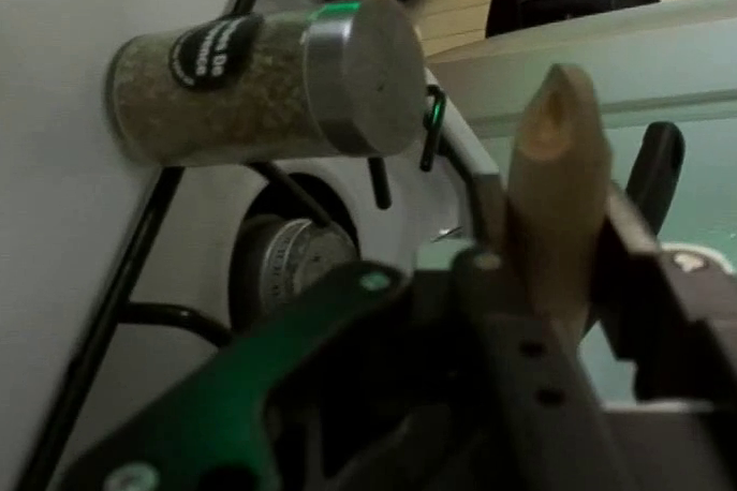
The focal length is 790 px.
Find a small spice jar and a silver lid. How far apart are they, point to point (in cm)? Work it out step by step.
Small spice jar: at (289, 85), depth: about 20.6 cm
Silver lid: at (366, 58), depth: about 20.5 cm
Difference across the image: about 2.1 cm
Depth difference = 20.6 - 20.5 = 0.1 cm
Total distance = sqrt(difference across the image^2 + depth difference^2) = sqrt(2.1^2 + 0.1^2) = 2.1 cm
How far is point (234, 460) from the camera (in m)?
0.09
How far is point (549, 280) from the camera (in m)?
0.15
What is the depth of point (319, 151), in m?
0.22
